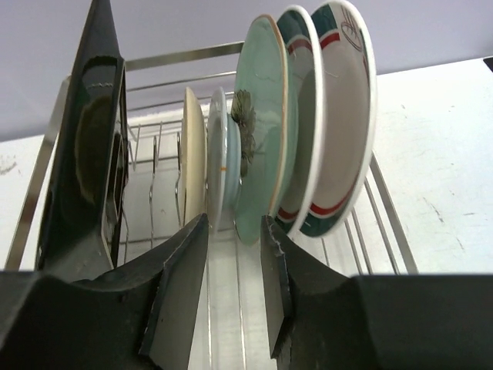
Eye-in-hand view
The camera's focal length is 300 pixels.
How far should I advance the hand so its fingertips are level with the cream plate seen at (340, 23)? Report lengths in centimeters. 16.3 cm
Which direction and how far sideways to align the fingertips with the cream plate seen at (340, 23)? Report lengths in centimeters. 7.7 cm to the right
